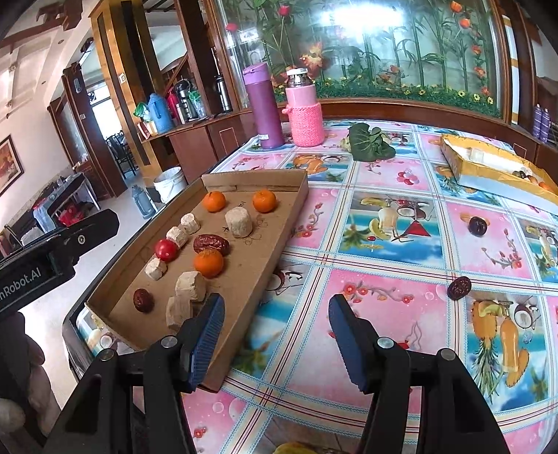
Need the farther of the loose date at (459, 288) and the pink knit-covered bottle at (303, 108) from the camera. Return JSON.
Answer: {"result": "pink knit-covered bottle"}
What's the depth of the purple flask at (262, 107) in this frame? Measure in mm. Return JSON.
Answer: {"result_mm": 482}
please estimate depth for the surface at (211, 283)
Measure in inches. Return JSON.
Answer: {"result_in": 9.2}
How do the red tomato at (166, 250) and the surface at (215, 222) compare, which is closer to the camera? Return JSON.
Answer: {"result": "red tomato at (166, 250)"}
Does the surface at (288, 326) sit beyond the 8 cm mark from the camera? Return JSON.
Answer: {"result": true}
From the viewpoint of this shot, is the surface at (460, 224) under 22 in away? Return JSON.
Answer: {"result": true}
